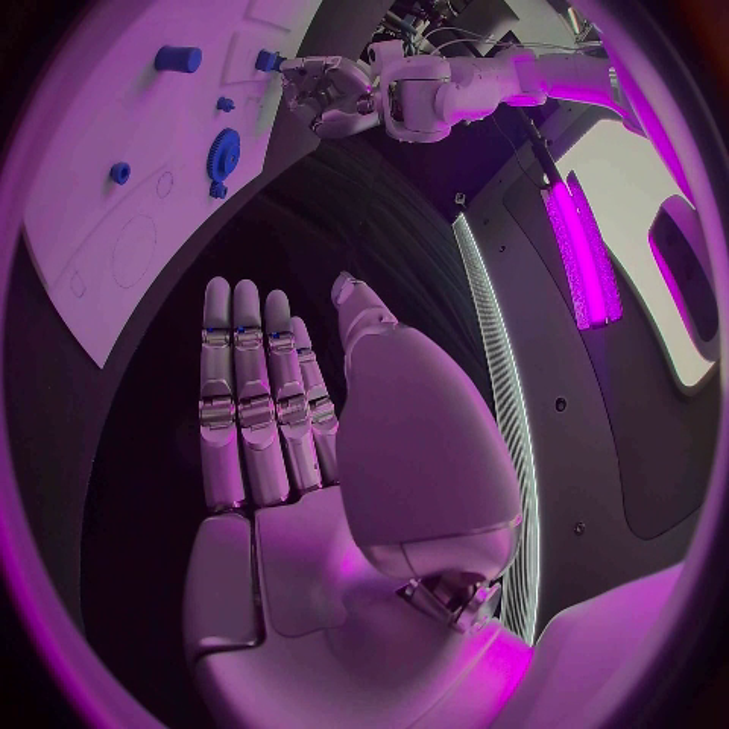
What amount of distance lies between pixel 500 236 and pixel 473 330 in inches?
45.84

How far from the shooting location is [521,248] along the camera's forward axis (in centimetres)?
165.7

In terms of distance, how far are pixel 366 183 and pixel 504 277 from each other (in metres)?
1.628

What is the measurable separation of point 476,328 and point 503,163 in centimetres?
240.5

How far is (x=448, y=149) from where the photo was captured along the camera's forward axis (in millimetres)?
2142

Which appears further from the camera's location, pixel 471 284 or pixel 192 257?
pixel 471 284

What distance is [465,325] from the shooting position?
1.732 meters

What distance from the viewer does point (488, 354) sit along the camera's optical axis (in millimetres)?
1799

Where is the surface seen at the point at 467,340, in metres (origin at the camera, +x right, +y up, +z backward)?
(0.948, 0.160, -1.645)

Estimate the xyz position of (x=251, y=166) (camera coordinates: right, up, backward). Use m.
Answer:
(-0.196, 0.288, -0.276)

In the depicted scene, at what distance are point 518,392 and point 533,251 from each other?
1.195 m

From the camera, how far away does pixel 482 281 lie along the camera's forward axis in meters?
2.126

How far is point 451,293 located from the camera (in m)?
1.772

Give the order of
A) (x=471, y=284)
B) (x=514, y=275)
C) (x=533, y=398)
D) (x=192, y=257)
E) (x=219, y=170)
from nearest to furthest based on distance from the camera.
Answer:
(x=219, y=170) → (x=192, y=257) → (x=533, y=398) → (x=514, y=275) → (x=471, y=284)

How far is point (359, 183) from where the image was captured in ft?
4.469

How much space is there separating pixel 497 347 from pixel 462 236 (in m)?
1.682

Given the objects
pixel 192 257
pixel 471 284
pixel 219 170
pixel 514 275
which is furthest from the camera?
pixel 471 284

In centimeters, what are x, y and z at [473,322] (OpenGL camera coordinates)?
(118.0, 33.9, -190.6)

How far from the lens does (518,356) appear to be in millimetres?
1486

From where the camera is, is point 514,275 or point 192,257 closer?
point 192,257

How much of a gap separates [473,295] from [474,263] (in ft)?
1.373

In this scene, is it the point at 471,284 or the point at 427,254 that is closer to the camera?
the point at 427,254

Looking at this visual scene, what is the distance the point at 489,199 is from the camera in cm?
225.8
